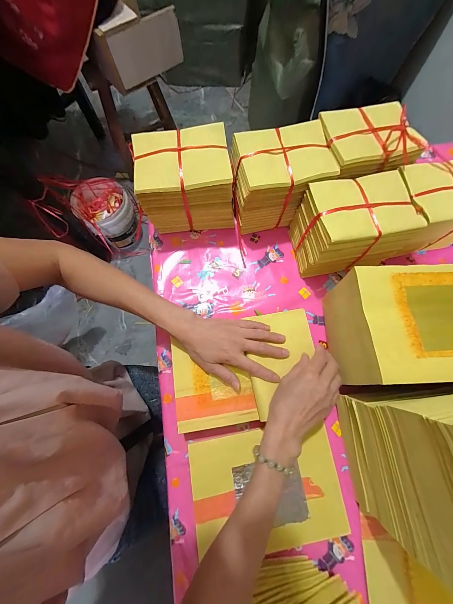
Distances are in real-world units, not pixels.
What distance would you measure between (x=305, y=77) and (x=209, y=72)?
106.9 centimetres

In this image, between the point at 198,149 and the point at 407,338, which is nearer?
the point at 407,338

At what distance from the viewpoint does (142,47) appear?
40.63 inches

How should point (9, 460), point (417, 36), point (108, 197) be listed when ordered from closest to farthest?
point (9, 460), point (417, 36), point (108, 197)

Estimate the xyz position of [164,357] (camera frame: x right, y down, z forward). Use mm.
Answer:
(-112, 99, 447)

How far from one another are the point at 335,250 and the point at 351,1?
846 millimetres

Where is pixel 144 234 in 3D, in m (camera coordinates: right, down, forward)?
(-0.445, -0.379, 1.325)

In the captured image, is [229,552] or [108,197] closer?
[229,552]

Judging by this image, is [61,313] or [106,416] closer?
[106,416]

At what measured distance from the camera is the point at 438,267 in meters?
0.330

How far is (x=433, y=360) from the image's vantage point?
288mm

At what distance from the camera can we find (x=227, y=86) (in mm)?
1597

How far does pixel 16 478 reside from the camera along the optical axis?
0.206m

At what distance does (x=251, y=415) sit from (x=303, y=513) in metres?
0.164

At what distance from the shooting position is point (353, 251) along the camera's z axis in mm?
402

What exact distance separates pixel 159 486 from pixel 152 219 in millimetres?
561

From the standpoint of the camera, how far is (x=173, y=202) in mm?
423

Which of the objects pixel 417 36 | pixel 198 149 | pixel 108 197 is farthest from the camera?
pixel 108 197

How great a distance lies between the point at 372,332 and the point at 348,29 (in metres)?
1.008

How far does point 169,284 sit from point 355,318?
33.9 cm

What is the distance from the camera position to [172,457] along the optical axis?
404 millimetres

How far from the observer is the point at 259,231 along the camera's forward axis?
0.513 metres

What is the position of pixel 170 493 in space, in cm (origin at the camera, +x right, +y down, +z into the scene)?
(-8.6, 30.2, 39.2)
